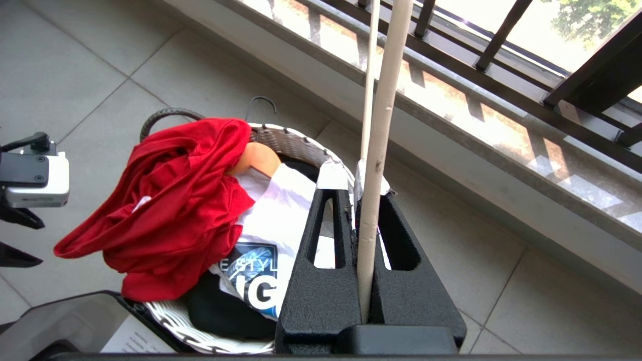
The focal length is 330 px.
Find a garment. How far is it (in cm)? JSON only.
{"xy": [161, 242], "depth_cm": 42.8}
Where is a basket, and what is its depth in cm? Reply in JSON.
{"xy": [284, 139], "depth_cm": 56.2}
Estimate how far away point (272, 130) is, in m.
0.55
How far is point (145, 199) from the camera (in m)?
0.43
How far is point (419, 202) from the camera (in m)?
0.84
